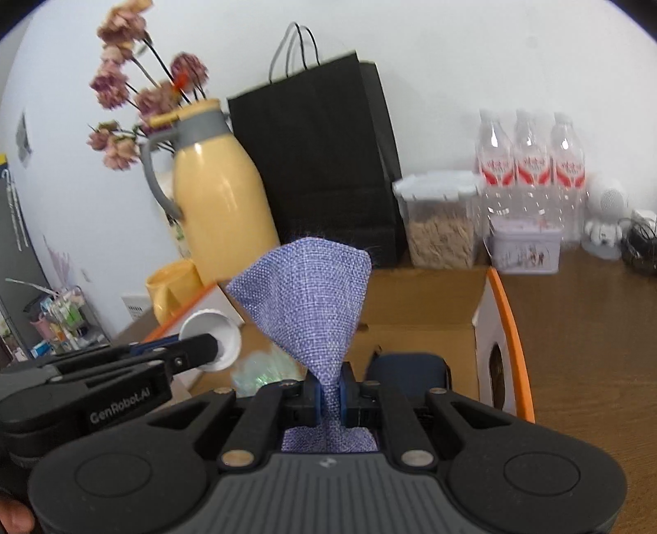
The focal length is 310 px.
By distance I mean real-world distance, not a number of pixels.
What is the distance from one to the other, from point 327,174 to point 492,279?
0.293 meters

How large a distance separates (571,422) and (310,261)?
0.770 ft

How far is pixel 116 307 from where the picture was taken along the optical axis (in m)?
1.236

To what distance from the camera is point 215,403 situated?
79 mm

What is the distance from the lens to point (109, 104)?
396 millimetres

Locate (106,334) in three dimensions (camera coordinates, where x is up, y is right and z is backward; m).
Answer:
(-0.236, -1.367, -1.496)

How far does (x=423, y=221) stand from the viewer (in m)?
0.396

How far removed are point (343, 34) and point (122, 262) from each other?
110.2cm

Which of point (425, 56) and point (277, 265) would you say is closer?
point (277, 265)

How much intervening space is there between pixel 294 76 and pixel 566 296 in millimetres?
488

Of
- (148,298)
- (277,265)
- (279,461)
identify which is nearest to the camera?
(279,461)

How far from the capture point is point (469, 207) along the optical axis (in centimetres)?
35.4

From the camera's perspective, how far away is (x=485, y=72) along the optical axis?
33.9 centimetres

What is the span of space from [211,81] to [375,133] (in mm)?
423

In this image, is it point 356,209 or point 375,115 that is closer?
point 375,115

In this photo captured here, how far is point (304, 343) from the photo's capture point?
0.123 m

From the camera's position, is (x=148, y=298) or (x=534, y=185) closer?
(x=534, y=185)

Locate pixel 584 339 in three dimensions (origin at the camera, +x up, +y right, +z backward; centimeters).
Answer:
(-4.5, 26.7, -23.4)

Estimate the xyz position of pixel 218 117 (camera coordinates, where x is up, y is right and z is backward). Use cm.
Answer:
(25.2, -15.7, -35.8)

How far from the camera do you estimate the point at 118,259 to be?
1012 millimetres

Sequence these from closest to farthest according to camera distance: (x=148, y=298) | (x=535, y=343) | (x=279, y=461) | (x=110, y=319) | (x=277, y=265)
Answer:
(x=279, y=461)
(x=277, y=265)
(x=535, y=343)
(x=148, y=298)
(x=110, y=319)

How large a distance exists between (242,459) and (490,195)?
18.66 inches

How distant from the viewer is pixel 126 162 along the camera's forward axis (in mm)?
437
